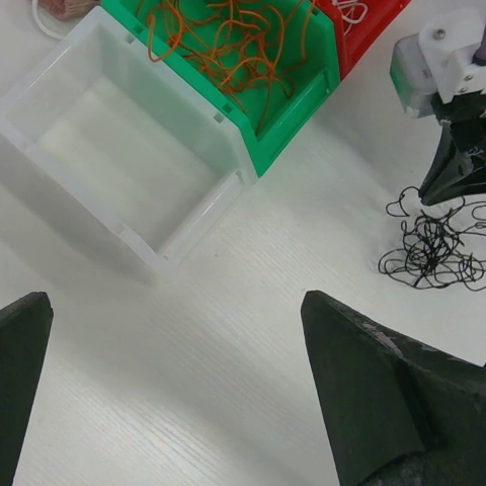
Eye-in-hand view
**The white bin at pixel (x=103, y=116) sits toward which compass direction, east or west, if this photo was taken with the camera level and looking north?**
west

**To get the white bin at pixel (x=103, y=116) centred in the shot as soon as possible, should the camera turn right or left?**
left

